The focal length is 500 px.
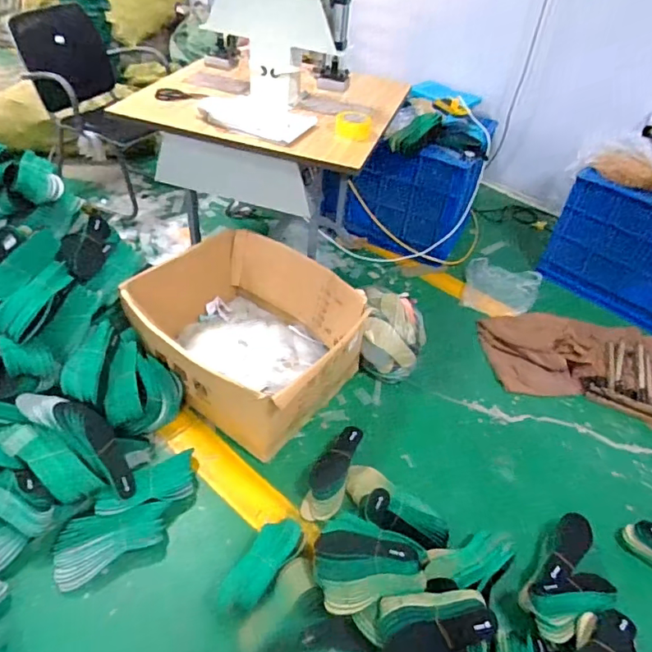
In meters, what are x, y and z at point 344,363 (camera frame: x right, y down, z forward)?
(0.064, 0.129, 1.753)

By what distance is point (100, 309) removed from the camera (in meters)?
1.686

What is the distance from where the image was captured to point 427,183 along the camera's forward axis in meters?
2.550

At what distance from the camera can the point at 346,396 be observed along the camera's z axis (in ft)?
6.495

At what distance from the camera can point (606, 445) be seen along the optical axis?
182.2 centimetres

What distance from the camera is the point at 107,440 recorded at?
1.506 metres

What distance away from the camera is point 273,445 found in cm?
164.3

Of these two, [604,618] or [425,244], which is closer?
[604,618]

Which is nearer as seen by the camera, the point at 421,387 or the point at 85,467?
the point at 85,467

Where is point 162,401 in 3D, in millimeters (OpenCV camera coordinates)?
(-553, 256, 1723)

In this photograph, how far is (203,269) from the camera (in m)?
2.127

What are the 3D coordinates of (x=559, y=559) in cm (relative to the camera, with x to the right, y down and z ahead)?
(64.5, 64.4, 140.1)

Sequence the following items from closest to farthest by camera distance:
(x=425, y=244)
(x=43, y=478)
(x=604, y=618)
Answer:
(x=604, y=618)
(x=43, y=478)
(x=425, y=244)

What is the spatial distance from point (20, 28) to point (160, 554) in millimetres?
2357

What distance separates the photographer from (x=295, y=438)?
1.786m

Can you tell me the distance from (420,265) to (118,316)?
155.0cm

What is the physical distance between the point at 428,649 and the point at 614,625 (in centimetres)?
47.2

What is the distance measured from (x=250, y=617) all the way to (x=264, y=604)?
1.57 inches

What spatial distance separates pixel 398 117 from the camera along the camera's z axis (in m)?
2.496

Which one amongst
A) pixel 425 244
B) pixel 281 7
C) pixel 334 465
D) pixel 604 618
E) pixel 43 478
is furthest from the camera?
pixel 425 244

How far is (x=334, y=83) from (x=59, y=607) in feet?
6.375

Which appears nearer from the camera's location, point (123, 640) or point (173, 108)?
point (123, 640)

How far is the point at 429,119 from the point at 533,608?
2061 mm
